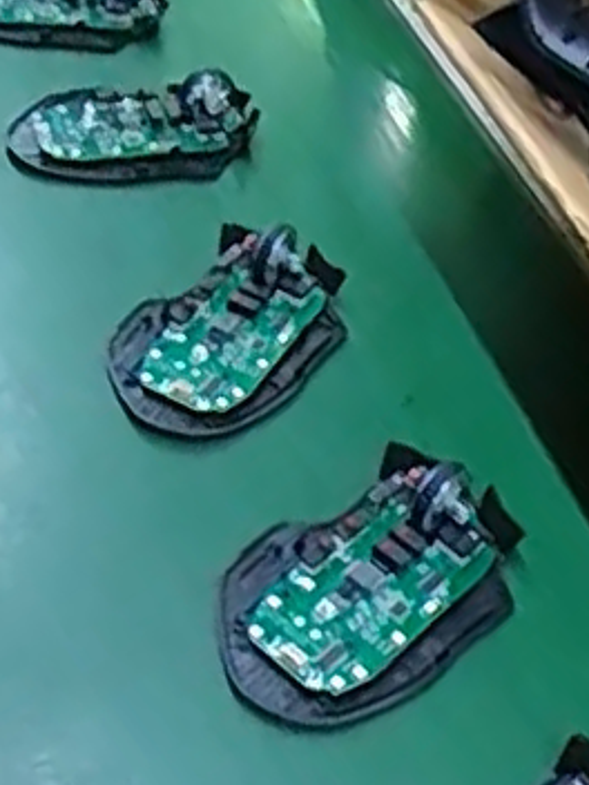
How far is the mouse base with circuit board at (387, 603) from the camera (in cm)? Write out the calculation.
Edges: (230, 689), (499, 497)
Real size ≈ 11.0 cm
Size in pixels = √((499 − 230)² + (689 − 497)²) = 330 px
Focal length ≈ 1260 px
Depth = focal length × real size / size in pixels = 1260 × 11.0 / 330 = 42.0 cm
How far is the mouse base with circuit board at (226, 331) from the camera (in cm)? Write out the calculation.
Edges: (137, 426), (322, 253)
Real size ≈ 10.1 cm
Size in pixels = √((322 − 137)² + (426 − 253)²) = 253 px
Depth = focal length × real size / size in pixels = 1260 × 10.1 / 253 = 50.3 cm
